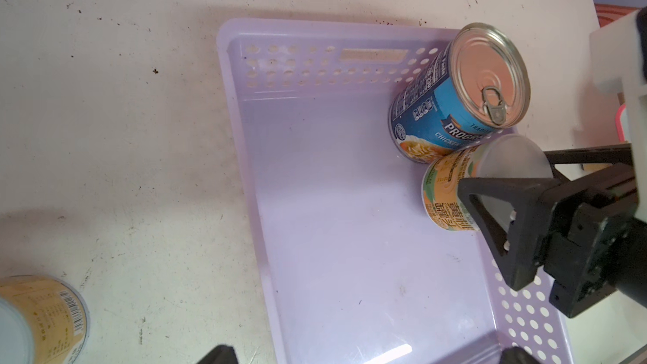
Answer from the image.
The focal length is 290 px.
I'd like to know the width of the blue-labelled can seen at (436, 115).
roughly 7.6cm

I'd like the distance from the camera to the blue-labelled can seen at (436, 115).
roughly 25.3cm

